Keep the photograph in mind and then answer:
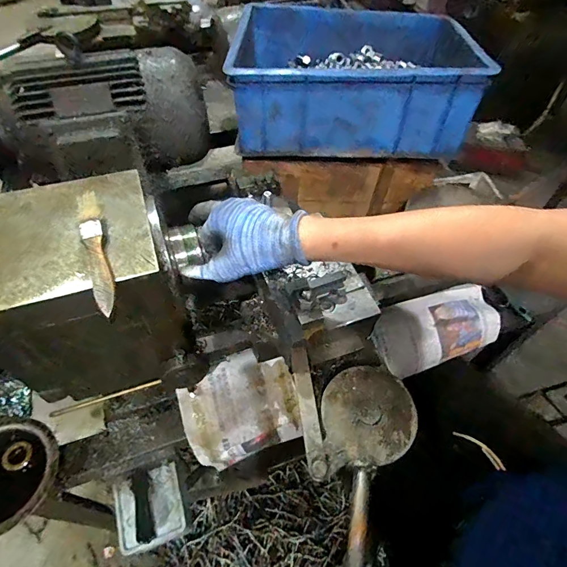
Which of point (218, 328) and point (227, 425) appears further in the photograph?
point (227, 425)

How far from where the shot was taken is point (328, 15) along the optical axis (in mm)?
732

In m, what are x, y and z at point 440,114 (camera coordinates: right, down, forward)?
(0.247, -0.265, 0.587)

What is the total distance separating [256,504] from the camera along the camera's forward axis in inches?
40.67

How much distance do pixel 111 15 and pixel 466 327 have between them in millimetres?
1290

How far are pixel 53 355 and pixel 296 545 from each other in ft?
2.957

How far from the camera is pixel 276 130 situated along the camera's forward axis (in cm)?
61.3

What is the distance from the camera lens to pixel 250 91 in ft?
1.842

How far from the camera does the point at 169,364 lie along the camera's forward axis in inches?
18.69

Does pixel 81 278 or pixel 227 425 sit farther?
pixel 227 425

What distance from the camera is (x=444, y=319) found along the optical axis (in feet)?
2.056

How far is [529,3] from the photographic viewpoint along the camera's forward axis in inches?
71.07

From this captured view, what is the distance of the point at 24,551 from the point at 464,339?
125.5 centimetres

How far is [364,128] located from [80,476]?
66.4cm

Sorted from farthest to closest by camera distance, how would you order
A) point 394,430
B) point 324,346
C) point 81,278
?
point 324,346 > point 394,430 > point 81,278

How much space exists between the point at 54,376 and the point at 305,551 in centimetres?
88.7

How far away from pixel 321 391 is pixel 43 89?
1.942ft

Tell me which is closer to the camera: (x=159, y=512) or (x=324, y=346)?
(x=324, y=346)

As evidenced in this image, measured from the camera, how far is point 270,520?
1007mm

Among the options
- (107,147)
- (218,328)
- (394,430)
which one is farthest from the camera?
(107,147)

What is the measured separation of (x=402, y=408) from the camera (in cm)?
39.4

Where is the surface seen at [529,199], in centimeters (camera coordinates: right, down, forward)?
(141.5, -48.0, 214.1)

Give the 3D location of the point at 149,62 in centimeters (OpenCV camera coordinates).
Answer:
(-21.2, -34.9, 58.9)
